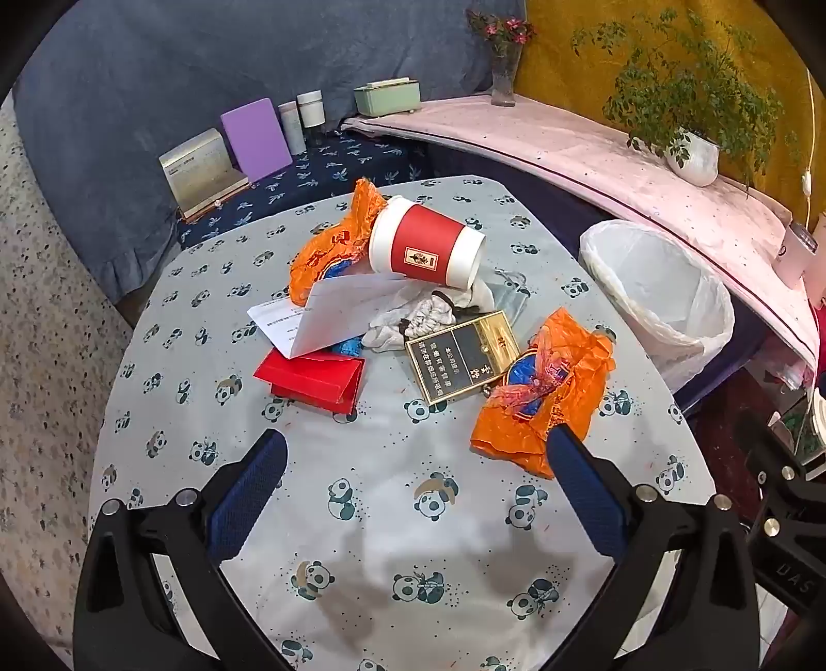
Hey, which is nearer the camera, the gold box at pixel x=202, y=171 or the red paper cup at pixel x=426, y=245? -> red paper cup
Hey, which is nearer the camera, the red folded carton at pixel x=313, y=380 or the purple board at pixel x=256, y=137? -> red folded carton
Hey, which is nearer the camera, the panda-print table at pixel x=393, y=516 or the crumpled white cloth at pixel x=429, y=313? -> panda-print table
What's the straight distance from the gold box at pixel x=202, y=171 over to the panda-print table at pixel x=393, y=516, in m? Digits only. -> 1.007
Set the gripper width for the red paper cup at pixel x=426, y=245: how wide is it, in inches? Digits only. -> 2.4
